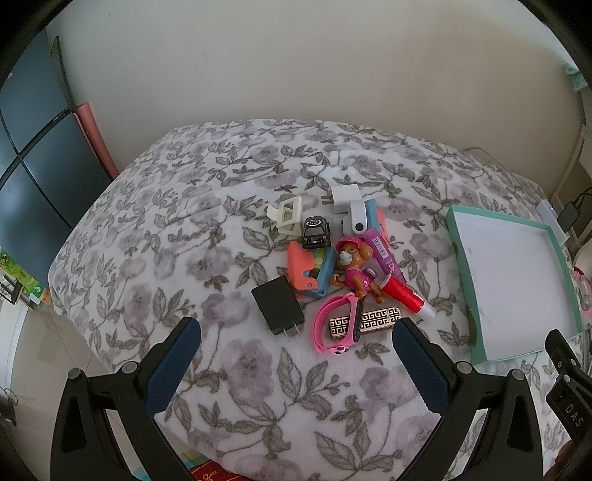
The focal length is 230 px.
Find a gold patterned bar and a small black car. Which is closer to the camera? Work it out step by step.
Gold patterned bar: at (379, 319), depth ≈ 22.2 cm
Small black car: at (317, 232), depth ≈ 25.7 cm
Comparison: 22.2 < 25.7
Closer: gold patterned bar
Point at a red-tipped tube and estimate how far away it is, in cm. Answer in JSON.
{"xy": [399, 291], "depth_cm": 22.4}
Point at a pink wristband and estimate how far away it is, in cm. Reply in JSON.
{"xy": [337, 301], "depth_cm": 23.1}
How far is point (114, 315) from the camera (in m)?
0.268
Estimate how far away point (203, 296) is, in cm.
27.6
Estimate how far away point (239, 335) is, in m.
0.243
